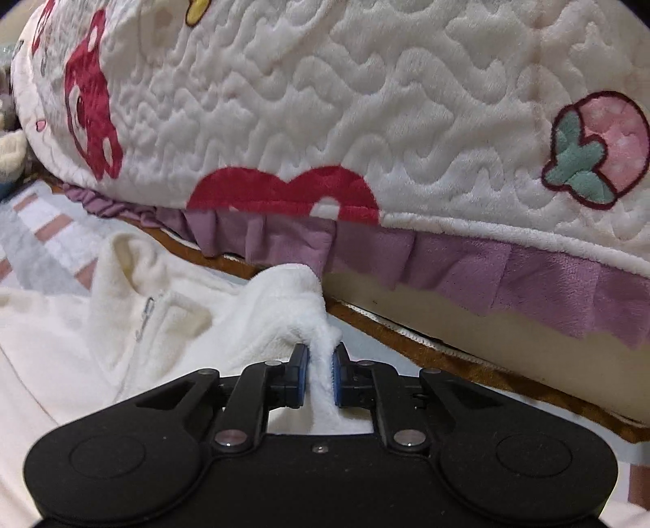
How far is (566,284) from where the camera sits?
0.440ft

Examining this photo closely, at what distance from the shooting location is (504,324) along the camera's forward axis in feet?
0.590

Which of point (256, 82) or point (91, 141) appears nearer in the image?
point (256, 82)

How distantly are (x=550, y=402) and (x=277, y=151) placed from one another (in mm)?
297

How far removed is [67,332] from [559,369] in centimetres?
40.5

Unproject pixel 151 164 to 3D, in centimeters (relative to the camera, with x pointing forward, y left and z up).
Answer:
(26.8, 17.4, 12.5)

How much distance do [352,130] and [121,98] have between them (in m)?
0.266

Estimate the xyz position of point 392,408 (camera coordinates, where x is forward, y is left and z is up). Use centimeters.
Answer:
(7.2, -1.9, -3.2)

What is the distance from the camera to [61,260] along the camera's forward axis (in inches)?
11.17

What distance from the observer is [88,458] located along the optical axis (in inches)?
1.52

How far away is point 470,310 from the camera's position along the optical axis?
0.182 meters

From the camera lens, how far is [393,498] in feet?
0.132

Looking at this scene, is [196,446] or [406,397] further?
[406,397]

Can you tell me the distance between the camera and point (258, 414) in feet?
0.217

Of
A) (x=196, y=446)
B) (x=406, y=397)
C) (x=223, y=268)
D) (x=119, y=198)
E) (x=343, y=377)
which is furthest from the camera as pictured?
(x=119, y=198)

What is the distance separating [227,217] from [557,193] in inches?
9.95

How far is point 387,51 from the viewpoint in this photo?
0.125 meters

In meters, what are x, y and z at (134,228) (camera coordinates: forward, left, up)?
(0.331, 0.232, 0.070)

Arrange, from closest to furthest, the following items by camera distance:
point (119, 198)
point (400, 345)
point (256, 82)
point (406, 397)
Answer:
point (406, 397) → point (256, 82) → point (400, 345) → point (119, 198)

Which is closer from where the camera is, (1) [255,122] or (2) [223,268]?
(1) [255,122]

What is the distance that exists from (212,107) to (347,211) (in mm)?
134

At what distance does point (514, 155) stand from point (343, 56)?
0.355ft

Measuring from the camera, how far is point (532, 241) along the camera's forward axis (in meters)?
0.140
